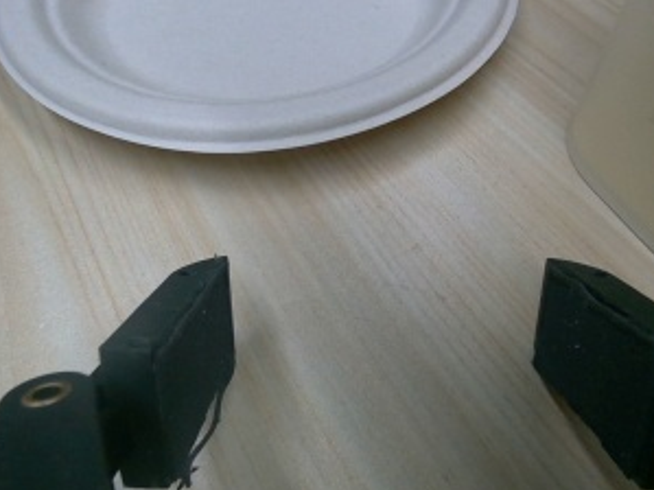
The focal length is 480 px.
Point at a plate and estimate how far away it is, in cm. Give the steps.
Position in the image: (182, 73)
Edges: (12, 74), (469, 74)
Apparent size = 469 − 12 = 457 px
Actual size ≈ 13.4 cm
Distance = focal length × actual size ÷ apparent size = 480 × 13.4 ÷ 457 = 14.1 cm
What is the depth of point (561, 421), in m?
0.099
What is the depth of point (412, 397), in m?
0.102
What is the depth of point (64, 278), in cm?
11.7
